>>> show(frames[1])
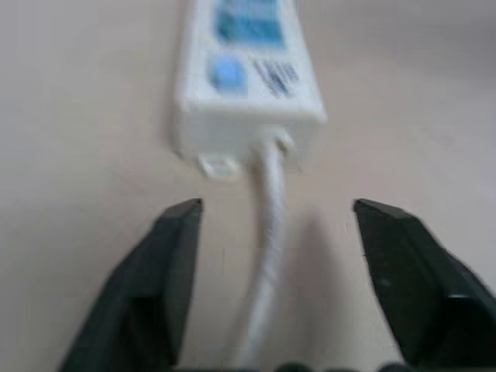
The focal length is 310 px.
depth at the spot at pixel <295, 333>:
10.2cm
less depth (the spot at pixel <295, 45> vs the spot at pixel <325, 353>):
The spot at pixel <325, 353>
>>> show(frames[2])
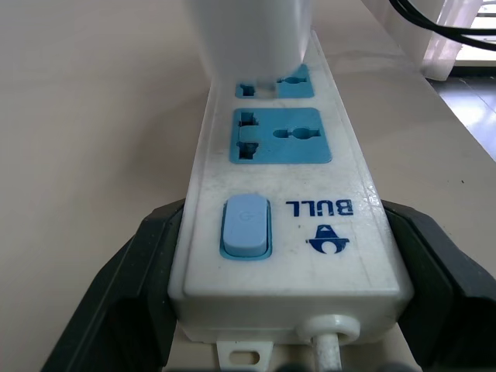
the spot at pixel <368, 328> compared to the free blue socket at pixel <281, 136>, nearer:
The spot at pixel <368, 328>
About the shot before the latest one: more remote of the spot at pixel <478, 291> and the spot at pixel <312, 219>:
The spot at pixel <312, 219>
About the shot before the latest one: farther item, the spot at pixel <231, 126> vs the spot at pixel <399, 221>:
The spot at pixel <231, 126>
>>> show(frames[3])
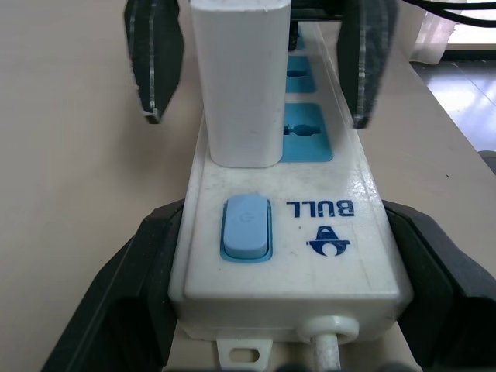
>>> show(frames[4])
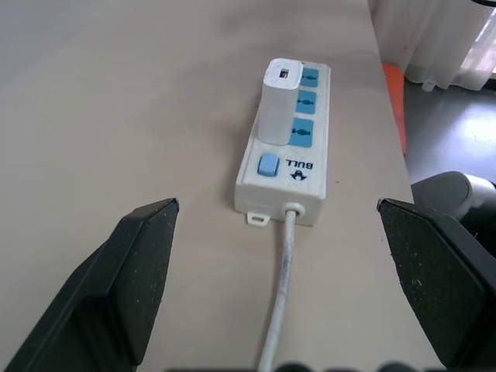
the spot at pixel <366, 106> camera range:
30.6cm
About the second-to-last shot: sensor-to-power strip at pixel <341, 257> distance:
7.6cm
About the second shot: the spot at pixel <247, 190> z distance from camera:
9.1cm
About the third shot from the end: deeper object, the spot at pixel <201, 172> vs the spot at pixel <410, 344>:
The spot at pixel <201, 172>
